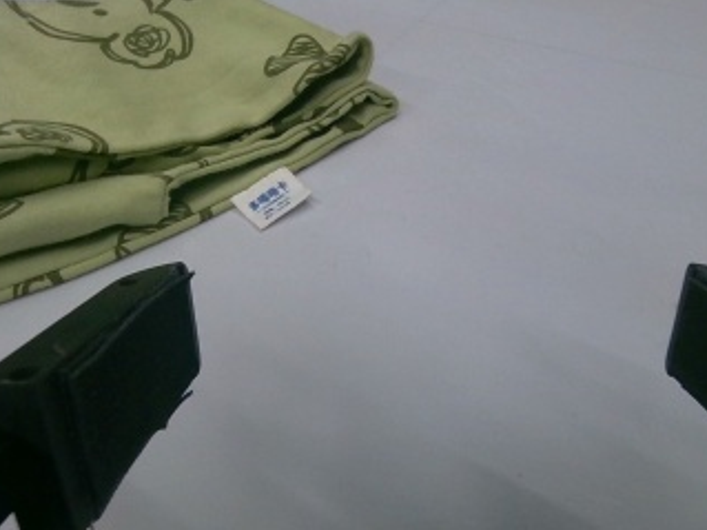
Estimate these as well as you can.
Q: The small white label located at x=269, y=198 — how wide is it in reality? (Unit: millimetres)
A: 26
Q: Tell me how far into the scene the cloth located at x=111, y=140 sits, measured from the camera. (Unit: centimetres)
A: 17.5
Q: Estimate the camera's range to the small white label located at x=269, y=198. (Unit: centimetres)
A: 18.9
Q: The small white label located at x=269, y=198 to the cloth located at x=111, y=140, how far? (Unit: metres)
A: 0.059
